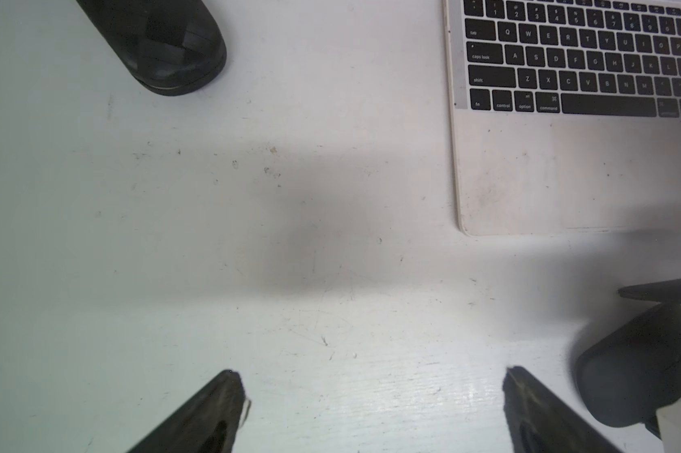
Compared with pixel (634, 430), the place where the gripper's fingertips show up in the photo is higher.
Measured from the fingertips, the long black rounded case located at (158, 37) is 209 millimeters away.
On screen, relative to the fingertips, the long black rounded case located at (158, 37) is higher.
